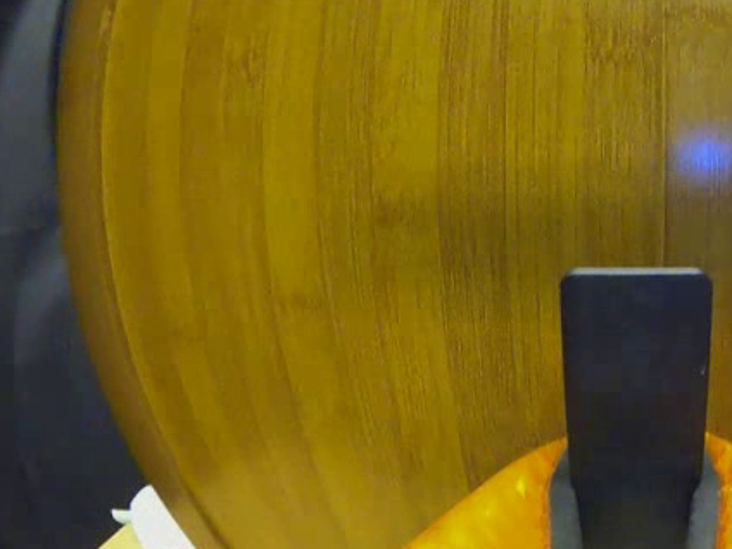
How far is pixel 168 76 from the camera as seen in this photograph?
19.1 cm

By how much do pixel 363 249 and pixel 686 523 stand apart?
0.405 ft

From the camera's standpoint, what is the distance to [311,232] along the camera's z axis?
0.179 meters

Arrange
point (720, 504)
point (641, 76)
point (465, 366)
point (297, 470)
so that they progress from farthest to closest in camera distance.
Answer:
1. point (297, 470)
2. point (465, 366)
3. point (641, 76)
4. point (720, 504)

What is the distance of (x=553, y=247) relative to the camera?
0.483 ft

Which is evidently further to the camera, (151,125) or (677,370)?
(151,125)

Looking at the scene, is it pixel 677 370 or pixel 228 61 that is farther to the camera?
pixel 228 61

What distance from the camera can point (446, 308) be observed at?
167mm

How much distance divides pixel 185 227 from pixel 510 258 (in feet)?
0.402

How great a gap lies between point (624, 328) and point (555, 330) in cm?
4.9

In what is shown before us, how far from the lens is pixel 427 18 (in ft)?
0.475

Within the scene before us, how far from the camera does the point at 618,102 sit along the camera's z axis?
0.420 ft

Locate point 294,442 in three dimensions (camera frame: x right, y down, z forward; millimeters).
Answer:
(-34, 75, 214)

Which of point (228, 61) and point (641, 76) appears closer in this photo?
point (641, 76)

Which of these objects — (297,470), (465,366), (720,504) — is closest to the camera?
(720,504)

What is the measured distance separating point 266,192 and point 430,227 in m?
0.059

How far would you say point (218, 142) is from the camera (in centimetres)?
18.7

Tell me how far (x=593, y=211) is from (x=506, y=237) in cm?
2.6

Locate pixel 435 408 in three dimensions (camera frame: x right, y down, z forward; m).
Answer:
(0.020, 0.050, 0.180)

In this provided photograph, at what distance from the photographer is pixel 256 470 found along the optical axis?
23.1 centimetres

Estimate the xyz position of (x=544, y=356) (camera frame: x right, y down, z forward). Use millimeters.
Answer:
(51, 28, 157)

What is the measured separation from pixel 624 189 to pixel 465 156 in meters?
0.046

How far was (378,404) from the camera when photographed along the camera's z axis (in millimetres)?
190
